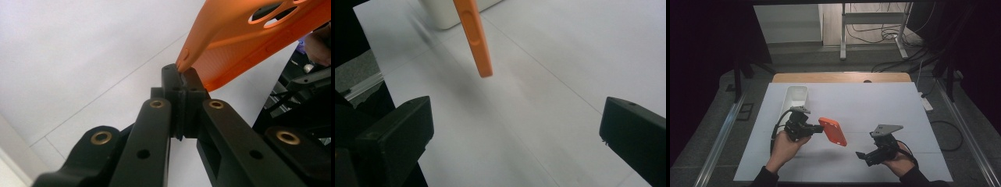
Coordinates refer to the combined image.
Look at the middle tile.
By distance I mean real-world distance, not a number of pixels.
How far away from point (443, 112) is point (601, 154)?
0.632 ft

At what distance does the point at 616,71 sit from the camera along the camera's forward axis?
0.732 feet

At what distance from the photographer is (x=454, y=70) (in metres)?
0.260

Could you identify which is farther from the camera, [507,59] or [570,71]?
[507,59]

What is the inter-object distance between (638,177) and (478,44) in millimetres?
194

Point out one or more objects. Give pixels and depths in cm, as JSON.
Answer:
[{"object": "case", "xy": [474, 35], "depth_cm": 12.9}]

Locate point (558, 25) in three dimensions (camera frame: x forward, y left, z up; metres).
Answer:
(0.281, -0.097, 0.113)

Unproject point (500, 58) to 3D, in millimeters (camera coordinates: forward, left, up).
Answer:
(260, -1, 53)

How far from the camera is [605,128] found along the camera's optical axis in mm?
89

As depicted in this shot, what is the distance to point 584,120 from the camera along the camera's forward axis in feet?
0.644

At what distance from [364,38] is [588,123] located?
1.260 metres

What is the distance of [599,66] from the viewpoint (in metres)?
0.231

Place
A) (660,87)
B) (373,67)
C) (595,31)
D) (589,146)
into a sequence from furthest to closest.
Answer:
(373,67), (595,31), (660,87), (589,146)

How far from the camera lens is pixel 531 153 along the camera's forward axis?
18.6 centimetres

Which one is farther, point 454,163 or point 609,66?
point 609,66

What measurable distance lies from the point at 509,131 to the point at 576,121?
0.258 feet

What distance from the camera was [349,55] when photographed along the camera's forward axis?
39.47 inches

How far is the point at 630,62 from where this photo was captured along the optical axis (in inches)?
8.99
